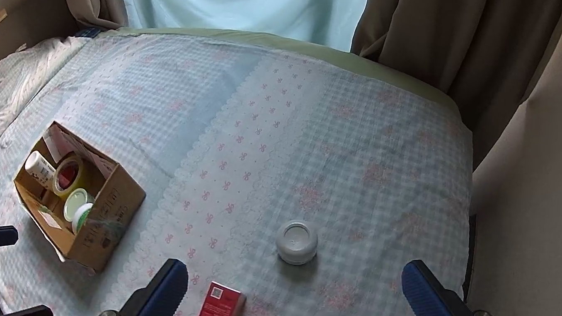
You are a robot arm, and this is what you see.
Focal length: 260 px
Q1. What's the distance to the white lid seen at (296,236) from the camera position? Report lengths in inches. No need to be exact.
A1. 13

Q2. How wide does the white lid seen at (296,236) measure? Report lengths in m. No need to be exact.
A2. 0.05

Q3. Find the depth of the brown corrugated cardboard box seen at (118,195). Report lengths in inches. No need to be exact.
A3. 13

